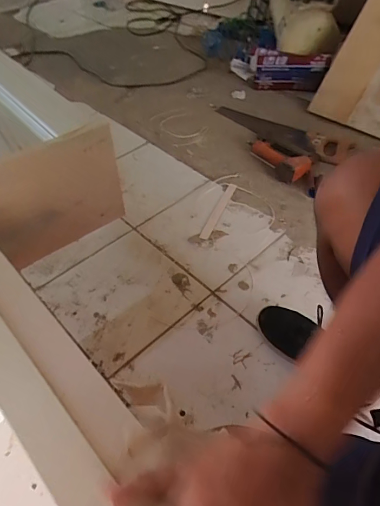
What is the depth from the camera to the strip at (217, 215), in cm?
106.6
